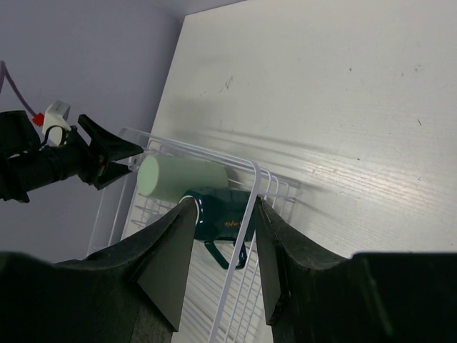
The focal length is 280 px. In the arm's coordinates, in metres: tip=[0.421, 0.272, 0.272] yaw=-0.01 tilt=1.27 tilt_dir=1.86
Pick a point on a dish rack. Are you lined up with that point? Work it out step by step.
Dish rack: at (230, 314)
Where the gripper would land if it went straight down: (380, 229)
Error right in the picture ~ -0.243 m
Error up in the picture ~ -0.125 m
Picture right, in the arm's axes = (cos(yaw), sin(yaw)) = (cos(-0.01), sin(-0.01)) = (1.000, -0.010)
Picture up, in the arm's axes = (-sin(yaw), cos(yaw)) = (0.010, 1.000)
Move = error right * picture right + error up * picture up = -0.243 * (1.000, -0.010) + (-0.125) * (0.010, 1.000) = (-0.244, -0.123) m
New position = tip + move = (0.421, 0.272) + (-0.244, -0.123) = (0.177, 0.149) m
Length of the move = sqrt((-0.244)**2 + (-0.123)**2) = 0.273 m
Lined up (within 0.02 m)? 0.273 >= 0.02, so no
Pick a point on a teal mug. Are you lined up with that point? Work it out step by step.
Teal mug: at (221, 206)
Where the gripper would land if it went straight down: (380, 229)
Error right in the picture ~ -0.153 m
Error up in the picture ~ 0.029 m
Picture right, in the arm's axes = (cos(yaw), sin(yaw)) = (cos(-0.01), sin(-0.01)) = (1.000, -0.010)
Picture up, in the arm's axes = (-sin(yaw), cos(yaw)) = (0.010, 1.000)
Move = error right * picture right + error up * picture up = -0.153 * (1.000, -0.010) + 0.029 * (0.010, 1.000) = (-0.153, 0.031) m
New position = tip + move = (0.421, 0.272) + (-0.153, 0.031) = (0.268, 0.303) m
Length of the move = sqrt((-0.153)**2 + 0.031**2) = 0.156 m
Lined up (within 0.02 m)? 0.156 >= 0.02, so no
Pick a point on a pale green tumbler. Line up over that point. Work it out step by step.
Pale green tumbler: at (166, 178)
Where the gripper would land if it went straight down: (380, 229)
Error right in the picture ~ -0.230 m
Error up in the picture ~ 0.074 m
Picture right, in the arm's axes = (cos(yaw), sin(yaw)) = (cos(-0.01), sin(-0.01)) = (1.000, -0.010)
Picture up, in the arm's axes = (-sin(yaw), cos(yaw)) = (0.010, 1.000)
Move = error right * picture right + error up * picture up = -0.230 * (1.000, -0.010) + 0.074 * (0.010, 1.000) = (-0.229, 0.076) m
New position = tip + move = (0.421, 0.272) + (-0.229, 0.076) = (0.192, 0.348) m
Length of the move = sqrt((-0.229)**2 + 0.076**2) = 0.241 m
Lined up before the move (within 0.02 m)? 0.241 >= 0.02, so no
